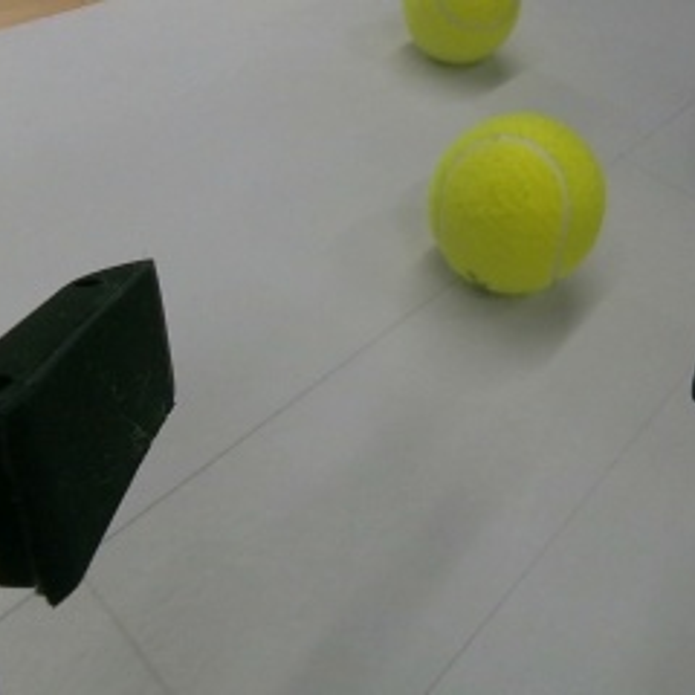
What's the camera depth reading for the tennis ball located at (519, 186)? (in millimetres) Leave out the unit.
211
Please work out how wide the tennis ball located at (519, 186) is. (in millimetres) Leave out the unit.
62
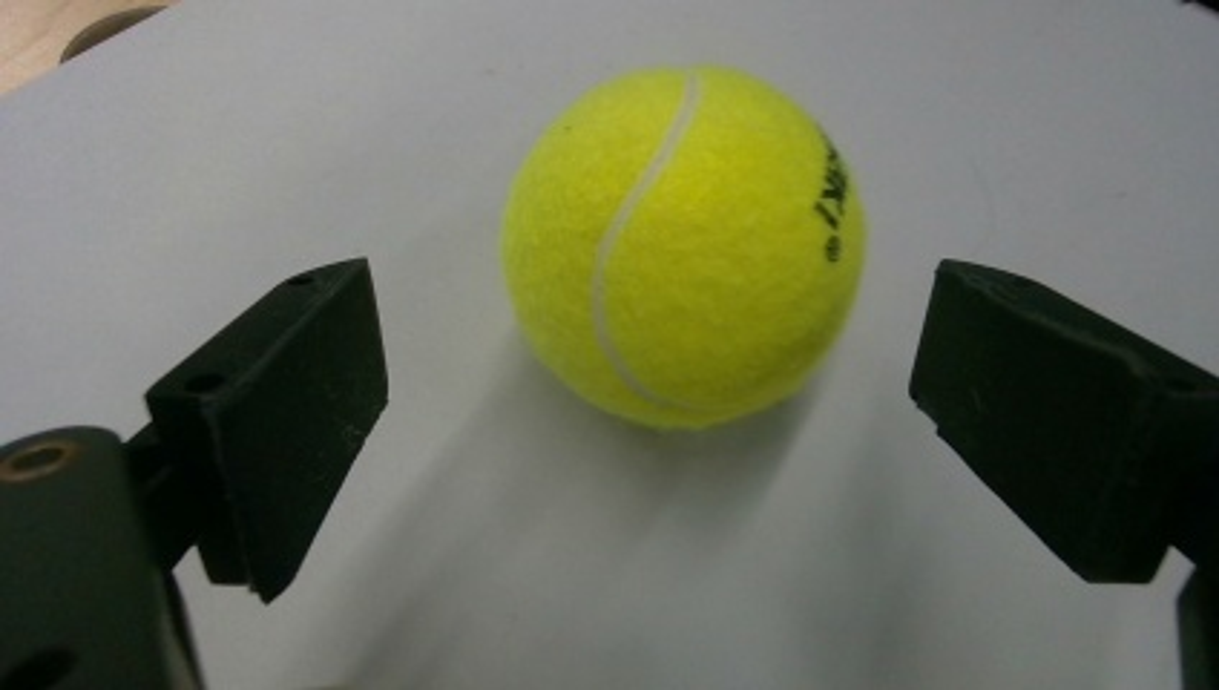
What's the camera depth reading for the tennis ball? (in millimetres) Leave out the unit.
91
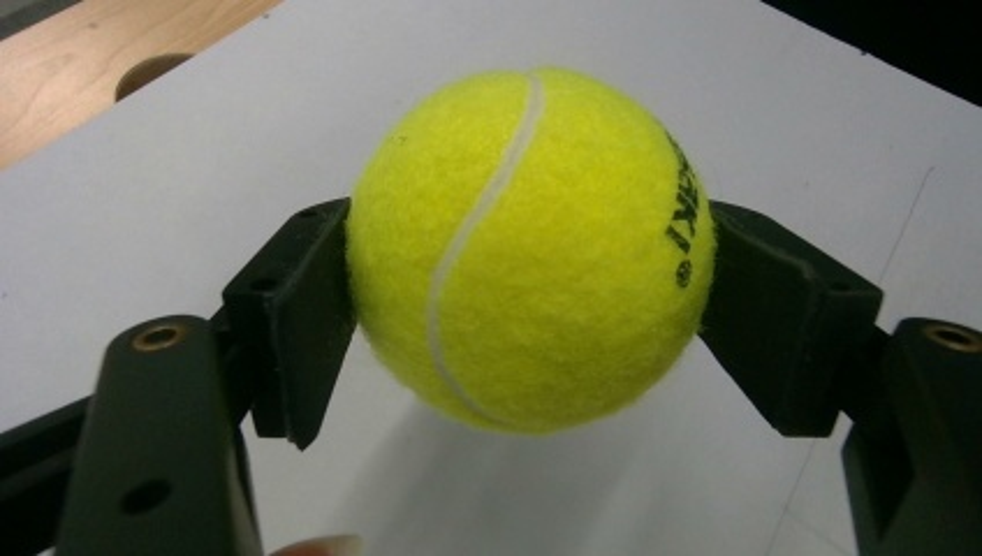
What's the camera depth reading for the tennis ball? (in millimetres) Leave out the unit.
77
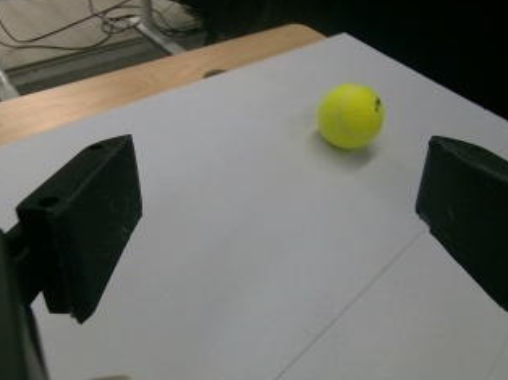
What's the camera depth reading for the tennis ball? (in millimetres) Leave out the unit.
336
